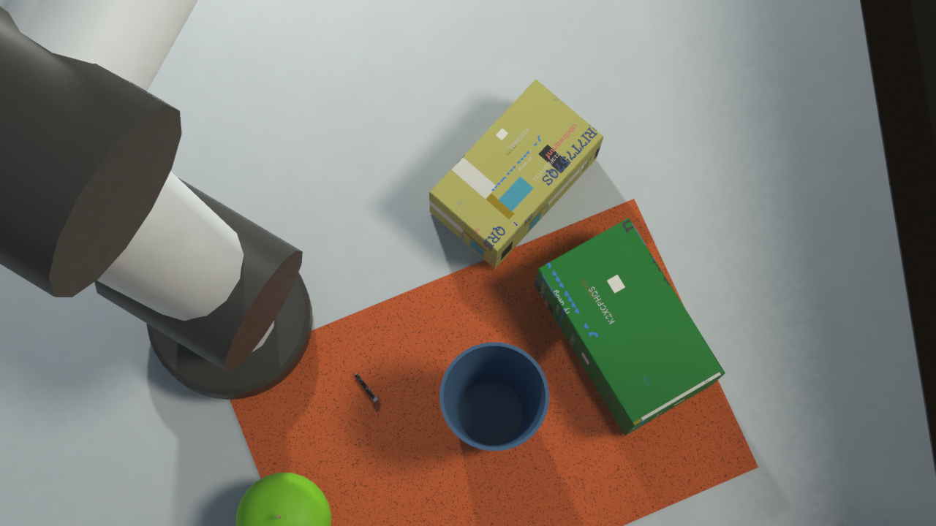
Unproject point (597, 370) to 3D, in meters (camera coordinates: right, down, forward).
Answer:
(0.107, 0.088, 1.307)

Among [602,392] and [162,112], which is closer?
[162,112]

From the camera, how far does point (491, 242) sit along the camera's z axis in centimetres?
132.0

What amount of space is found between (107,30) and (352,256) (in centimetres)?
65.7

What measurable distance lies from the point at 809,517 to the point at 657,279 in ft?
0.80

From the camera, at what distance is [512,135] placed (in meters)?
1.34

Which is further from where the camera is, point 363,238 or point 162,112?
point 363,238

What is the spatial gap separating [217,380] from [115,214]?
587mm

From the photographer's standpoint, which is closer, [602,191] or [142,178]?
[142,178]

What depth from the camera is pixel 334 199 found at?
1.40 meters

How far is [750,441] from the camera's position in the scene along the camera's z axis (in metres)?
1.35

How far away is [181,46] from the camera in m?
1.43

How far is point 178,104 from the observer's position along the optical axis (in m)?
1.41

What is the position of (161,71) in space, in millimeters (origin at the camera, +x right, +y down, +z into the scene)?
(-275, -171, 1420)

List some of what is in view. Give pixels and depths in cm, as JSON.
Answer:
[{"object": "cup", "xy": [494, 396], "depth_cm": 135.4}, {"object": "box", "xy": [627, 326], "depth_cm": 130.7}]

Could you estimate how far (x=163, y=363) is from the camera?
132.7 centimetres

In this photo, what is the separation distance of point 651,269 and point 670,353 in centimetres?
7.2

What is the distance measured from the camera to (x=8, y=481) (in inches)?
52.58
